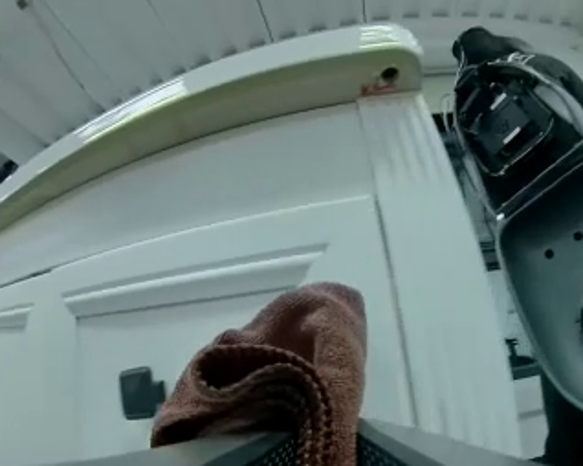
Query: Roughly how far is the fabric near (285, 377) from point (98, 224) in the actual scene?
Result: 23.9 centimetres
